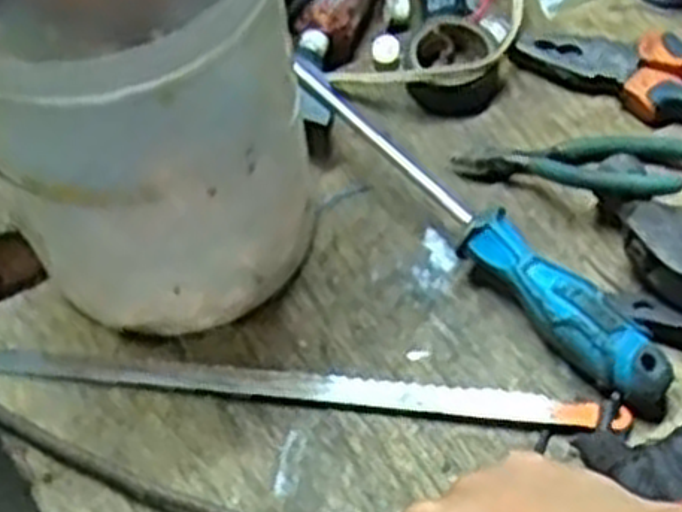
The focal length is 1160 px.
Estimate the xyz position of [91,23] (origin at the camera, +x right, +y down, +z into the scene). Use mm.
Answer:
(-118, -111, 585)

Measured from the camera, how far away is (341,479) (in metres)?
0.485

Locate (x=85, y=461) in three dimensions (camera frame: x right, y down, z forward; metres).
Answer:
(-0.104, 0.085, 0.489)

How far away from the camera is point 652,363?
471 mm

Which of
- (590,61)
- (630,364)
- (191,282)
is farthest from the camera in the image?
(590,61)

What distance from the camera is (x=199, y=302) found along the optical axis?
522mm

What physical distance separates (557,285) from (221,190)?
14.7 centimetres

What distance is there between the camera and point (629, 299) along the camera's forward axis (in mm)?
516

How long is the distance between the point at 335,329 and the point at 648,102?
7.59 inches

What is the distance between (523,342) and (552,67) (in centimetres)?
15.6

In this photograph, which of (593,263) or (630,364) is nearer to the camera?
(630,364)

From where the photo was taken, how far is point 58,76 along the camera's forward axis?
1.290 feet

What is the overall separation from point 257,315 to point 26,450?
0.113 m

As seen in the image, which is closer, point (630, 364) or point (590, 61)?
point (630, 364)

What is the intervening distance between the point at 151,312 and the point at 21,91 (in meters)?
0.151

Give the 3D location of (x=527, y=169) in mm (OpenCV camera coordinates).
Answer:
(89, -41, 550)

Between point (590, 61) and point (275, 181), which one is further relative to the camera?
point (590, 61)

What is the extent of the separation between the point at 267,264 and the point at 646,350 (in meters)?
0.170

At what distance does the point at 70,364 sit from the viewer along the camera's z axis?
0.523 metres

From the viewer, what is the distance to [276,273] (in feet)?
1.720

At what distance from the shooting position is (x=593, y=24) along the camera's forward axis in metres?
0.618

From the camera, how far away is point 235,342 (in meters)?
0.525

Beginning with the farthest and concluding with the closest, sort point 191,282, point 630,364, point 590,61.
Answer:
point 590,61 → point 191,282 → point 630,364
